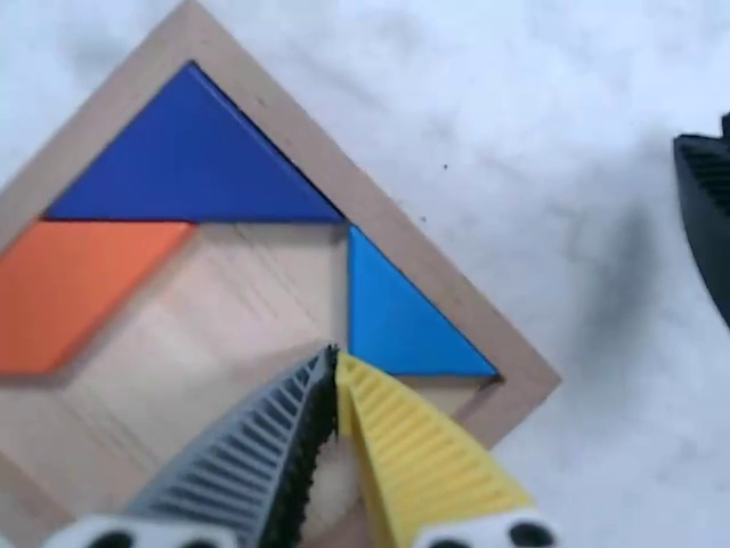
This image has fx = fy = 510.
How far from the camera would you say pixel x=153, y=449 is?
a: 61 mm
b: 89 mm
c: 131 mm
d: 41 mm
c
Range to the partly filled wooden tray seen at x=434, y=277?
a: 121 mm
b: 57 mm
a
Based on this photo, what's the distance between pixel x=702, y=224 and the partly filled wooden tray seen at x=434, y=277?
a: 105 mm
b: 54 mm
b
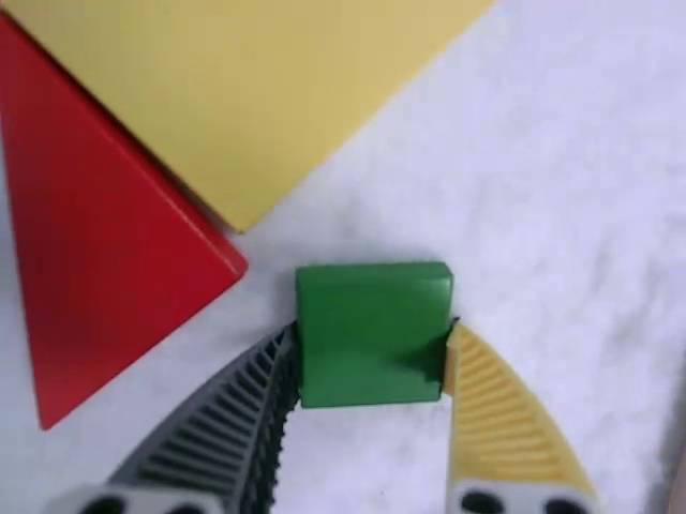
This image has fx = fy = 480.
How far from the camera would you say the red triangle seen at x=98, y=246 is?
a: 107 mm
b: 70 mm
a
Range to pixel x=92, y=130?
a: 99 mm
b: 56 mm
a
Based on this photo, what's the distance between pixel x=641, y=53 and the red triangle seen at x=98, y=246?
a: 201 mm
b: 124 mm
b
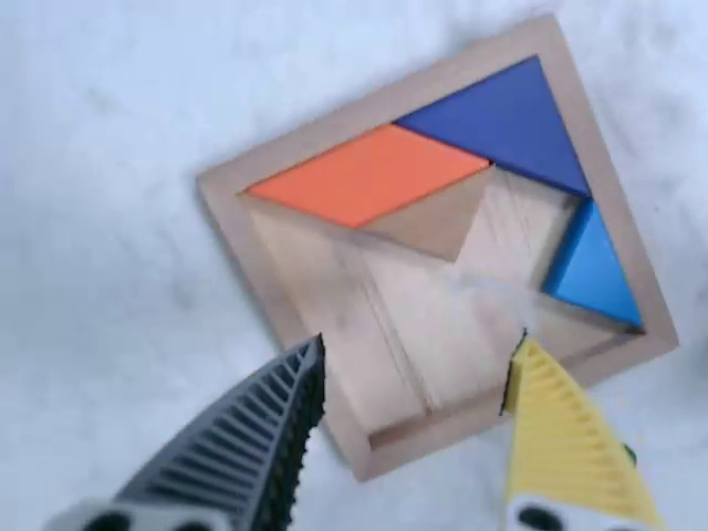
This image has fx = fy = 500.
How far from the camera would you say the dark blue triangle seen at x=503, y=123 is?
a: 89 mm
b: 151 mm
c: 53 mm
b
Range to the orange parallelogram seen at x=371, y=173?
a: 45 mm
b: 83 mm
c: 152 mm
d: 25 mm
c
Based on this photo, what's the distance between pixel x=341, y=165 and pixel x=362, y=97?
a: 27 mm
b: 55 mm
a
